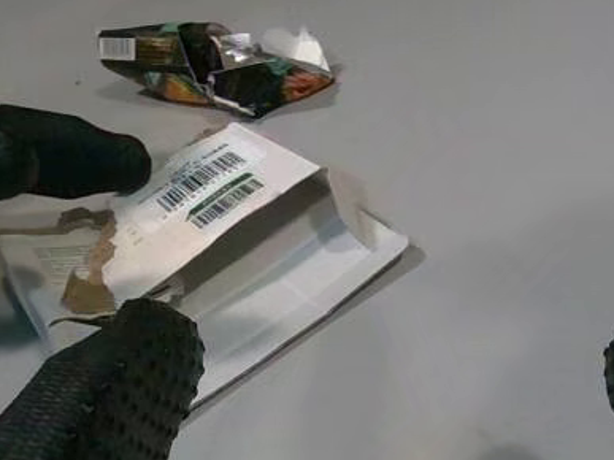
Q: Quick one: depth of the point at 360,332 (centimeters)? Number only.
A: 18.3
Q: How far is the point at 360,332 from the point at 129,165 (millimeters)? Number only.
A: 118
